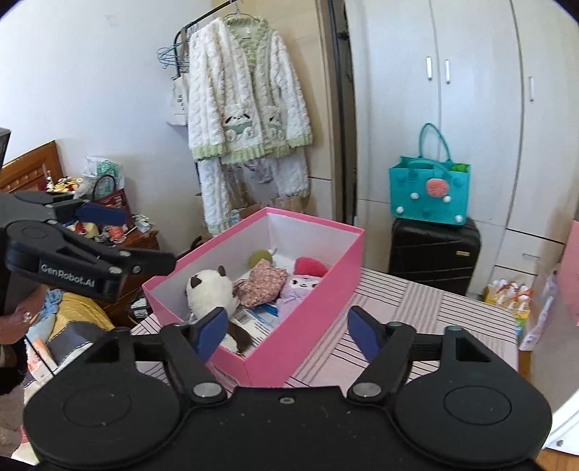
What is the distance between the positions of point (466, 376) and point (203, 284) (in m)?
0.36

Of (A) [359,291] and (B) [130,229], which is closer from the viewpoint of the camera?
(A) [359,291]

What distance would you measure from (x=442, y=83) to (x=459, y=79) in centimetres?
7.4

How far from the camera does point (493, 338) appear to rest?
32.4 centimetres

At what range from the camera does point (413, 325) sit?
0.38 m

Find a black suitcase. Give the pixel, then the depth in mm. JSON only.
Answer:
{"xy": [434, 254], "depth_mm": 880}

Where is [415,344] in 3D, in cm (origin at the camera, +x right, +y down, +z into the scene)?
(4.4, 3.1, 8.2)

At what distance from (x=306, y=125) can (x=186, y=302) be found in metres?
1.00

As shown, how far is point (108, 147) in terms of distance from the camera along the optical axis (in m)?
1.12

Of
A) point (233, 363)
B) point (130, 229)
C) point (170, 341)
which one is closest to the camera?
point (170, 341)

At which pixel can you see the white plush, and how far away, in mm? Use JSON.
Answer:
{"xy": [210, 292], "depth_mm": 372}

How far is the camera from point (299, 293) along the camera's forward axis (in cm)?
39.5

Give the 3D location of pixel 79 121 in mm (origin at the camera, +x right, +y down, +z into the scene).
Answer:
(-1032, -651, 933)

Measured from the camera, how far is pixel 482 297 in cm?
105.7

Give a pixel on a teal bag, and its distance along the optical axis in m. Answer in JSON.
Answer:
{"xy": [431, 192], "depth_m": 0.817}

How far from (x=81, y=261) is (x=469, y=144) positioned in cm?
114.6

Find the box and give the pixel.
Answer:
[308, 286]

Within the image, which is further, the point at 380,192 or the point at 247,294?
the point at 380,192

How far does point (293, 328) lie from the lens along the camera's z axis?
296 millimetres

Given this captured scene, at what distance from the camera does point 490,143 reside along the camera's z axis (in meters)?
0.75

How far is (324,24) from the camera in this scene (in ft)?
3.05
